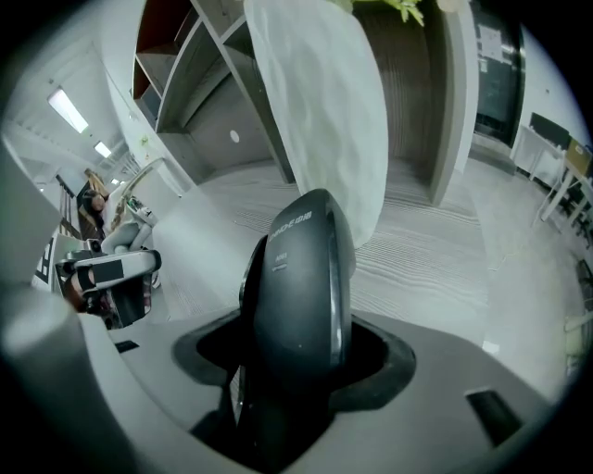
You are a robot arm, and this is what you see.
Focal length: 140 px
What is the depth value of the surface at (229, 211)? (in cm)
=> 29 cm
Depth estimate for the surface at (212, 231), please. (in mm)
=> 266 mm
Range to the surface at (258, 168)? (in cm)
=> 40 cm
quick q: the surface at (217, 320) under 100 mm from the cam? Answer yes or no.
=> Yes
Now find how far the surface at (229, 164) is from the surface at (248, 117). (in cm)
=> 29 cm
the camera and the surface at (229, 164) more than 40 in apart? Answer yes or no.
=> No
